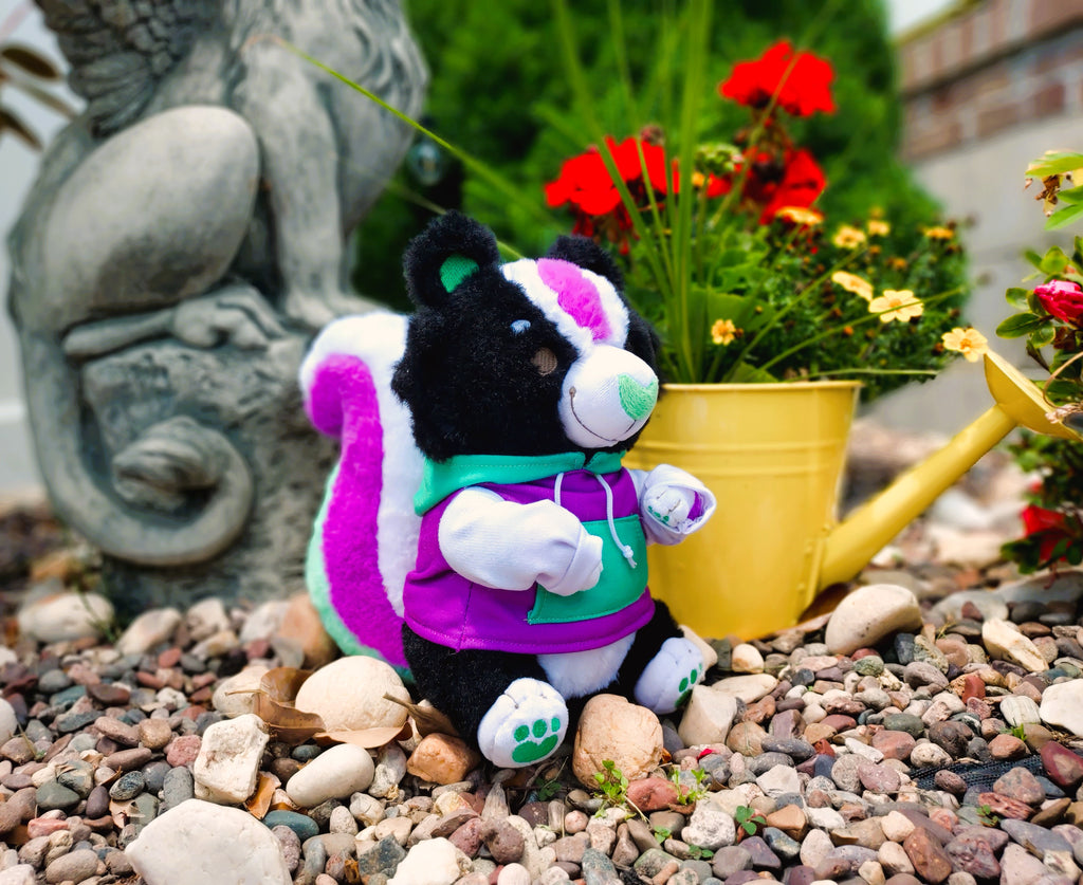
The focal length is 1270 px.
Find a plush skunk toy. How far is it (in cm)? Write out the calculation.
Position in the image: (500, 490)
Opposite edges: (453, 213), (539, 758)
Span in pixels = √((539 − 453)² + (758 − 213)²) = 552 px
True span ≈ 28.5 cm
Distance from the camera = focal length × true span / span in pixels = 1270 × 28.5 / 552 = 65.6 cm
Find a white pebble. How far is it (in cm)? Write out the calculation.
Position in the image: (207, 848)
Opposite edges: (131, 844), (280, 852)
Span in pixels = √((280 − 131)² + (852 − 844)²) = 149 px
True span ≈ 6.9 cm
Distance from the camera = focal length × true span / span in pixels = 1270 × 6.9 / 149 = 58.8 cm
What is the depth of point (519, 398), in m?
0.636
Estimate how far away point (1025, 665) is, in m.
0.713
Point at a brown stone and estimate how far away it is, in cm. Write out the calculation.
Position in the image: (616, 739)
Opposite edges: (572, 752), (661, 725)
Span in pixels = √((661 − 572)² + (752 − 725)²) = 93 px
True span ≈ 4.7 cm
Distance from the camera = focal length × true span / span in pixels = 1270 × 4.7 / 93 = 64.2 cm
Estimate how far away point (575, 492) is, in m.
0.663
